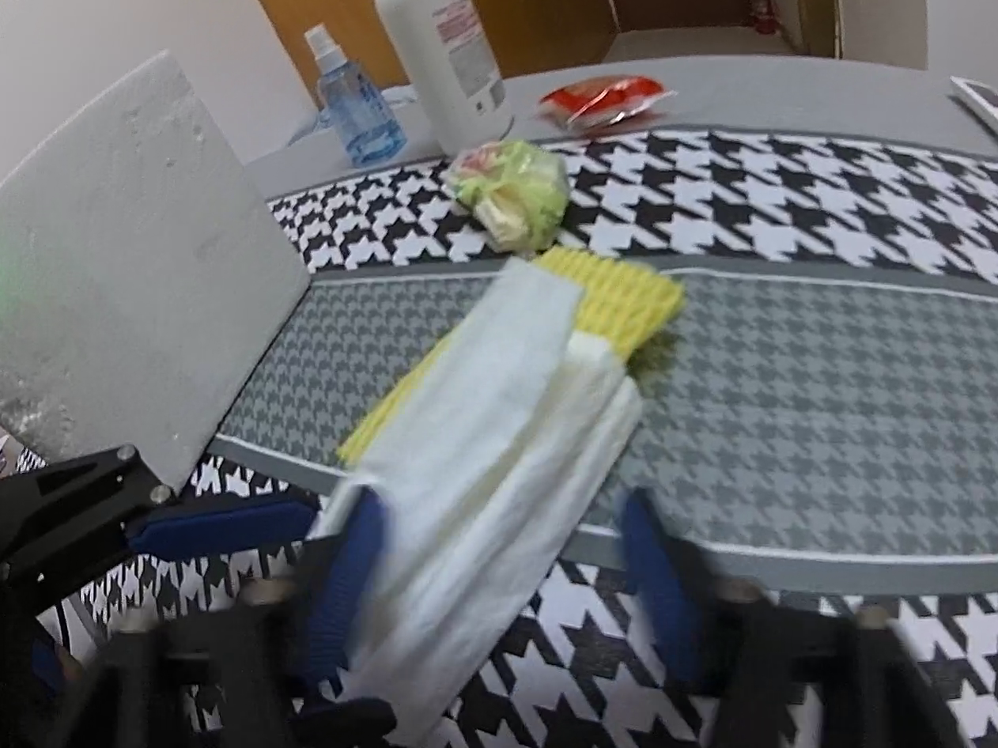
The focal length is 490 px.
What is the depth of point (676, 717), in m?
0.09
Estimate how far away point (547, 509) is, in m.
0.12
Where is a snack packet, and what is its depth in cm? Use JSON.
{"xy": [515, 187], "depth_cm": 20.8}
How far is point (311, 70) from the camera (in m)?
1.34
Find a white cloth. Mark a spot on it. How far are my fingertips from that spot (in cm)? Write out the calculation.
Where the fingertips would meet: at (505, 503), depth: about 12.9 cm
White cloth: at (493, 459), depth: about 11.2 cm
Ahead = object depth - fingertip depth = 11.2 - 12.9 = -1.7 cm
Right of the fingertips: about -0.3 cm
Down from the fingertips: about -1.6 cm
Distance = sqrt(ahead^2 + right^2 + down^2) = sqrt((-1.7)^2 + (-0.3)^2 + (-1.6)^2) = 2.4 cm
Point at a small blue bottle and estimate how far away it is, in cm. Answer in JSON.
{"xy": [361, 115], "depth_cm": 33.9}
